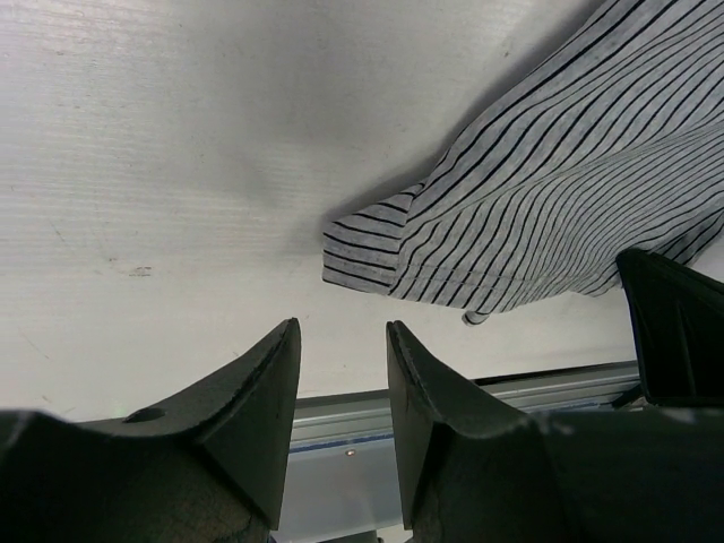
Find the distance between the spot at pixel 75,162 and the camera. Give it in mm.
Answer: It's roughly 139 millimeters from the lens.
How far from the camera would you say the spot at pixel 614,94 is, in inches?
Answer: 6.4 inches, roughly.
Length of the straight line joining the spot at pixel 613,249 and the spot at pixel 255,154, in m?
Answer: Around 0.197 meters.
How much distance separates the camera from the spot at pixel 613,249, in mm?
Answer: The depth is 240 millimeters.
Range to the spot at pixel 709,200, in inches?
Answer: Close to 8.9 inches.
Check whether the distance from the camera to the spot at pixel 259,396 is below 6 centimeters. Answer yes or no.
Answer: No
